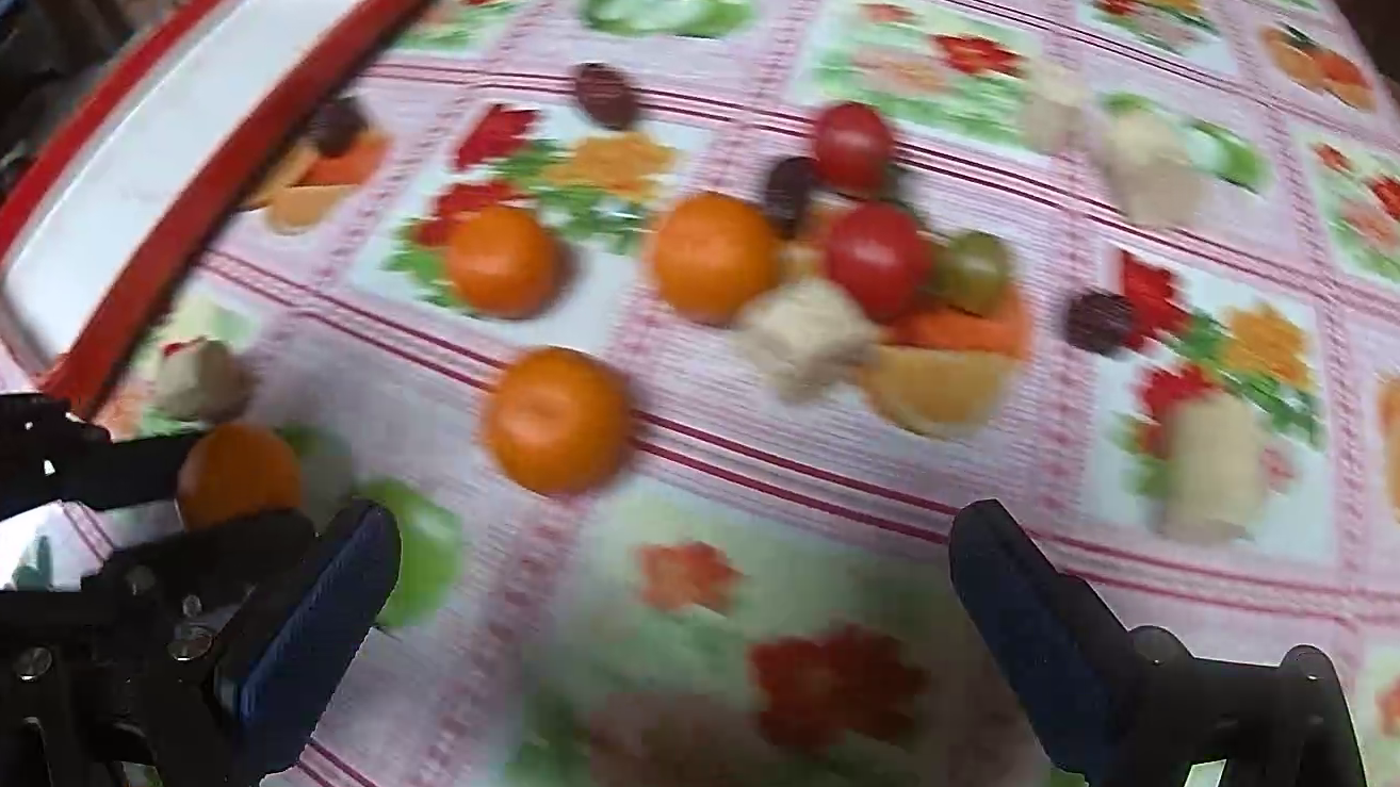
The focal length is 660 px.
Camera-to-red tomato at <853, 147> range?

about 18.6 centimeters

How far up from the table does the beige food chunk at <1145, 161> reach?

about 3.1 centimeters

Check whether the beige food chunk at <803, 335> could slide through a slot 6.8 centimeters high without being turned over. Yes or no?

yes

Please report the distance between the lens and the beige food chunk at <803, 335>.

about 15.0 centimeters

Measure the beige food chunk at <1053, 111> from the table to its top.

about 2.7 centimeters

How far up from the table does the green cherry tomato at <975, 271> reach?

about 2.0 centimeters

